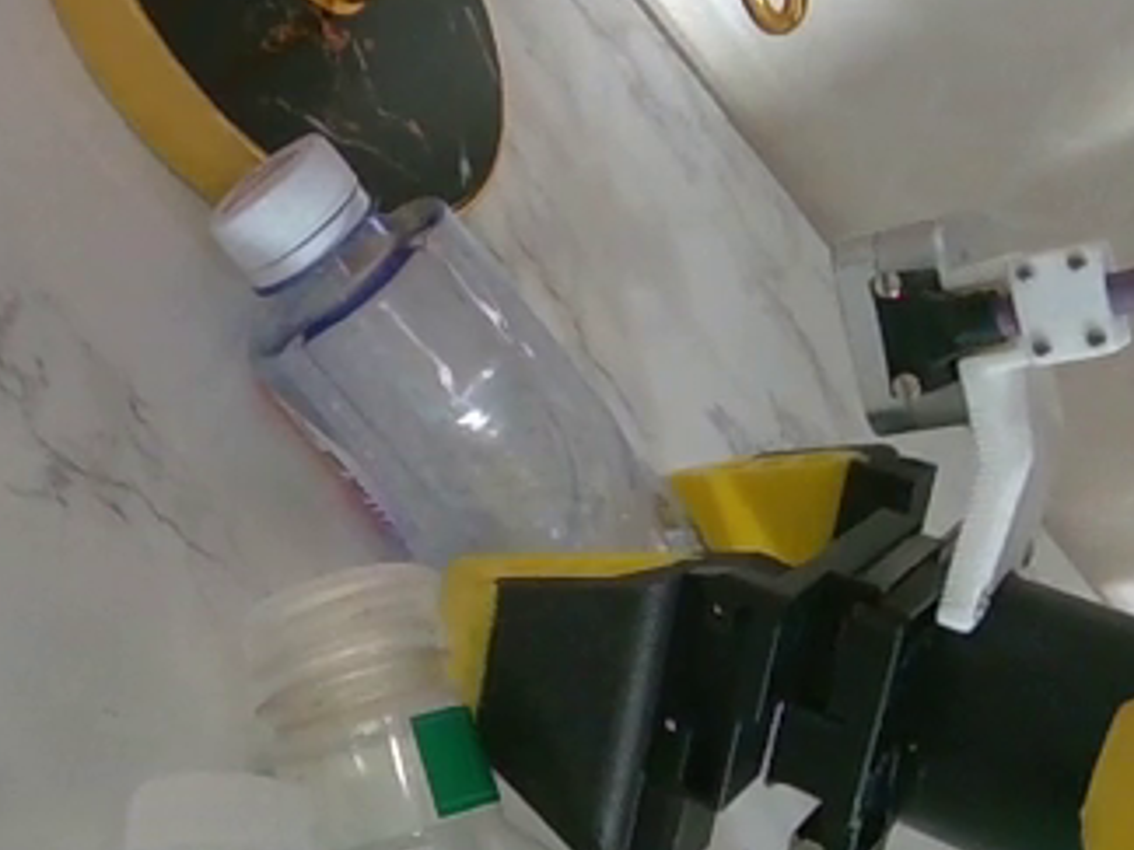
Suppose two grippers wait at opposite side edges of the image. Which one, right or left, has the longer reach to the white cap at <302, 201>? Right
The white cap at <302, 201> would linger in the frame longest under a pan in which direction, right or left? Left
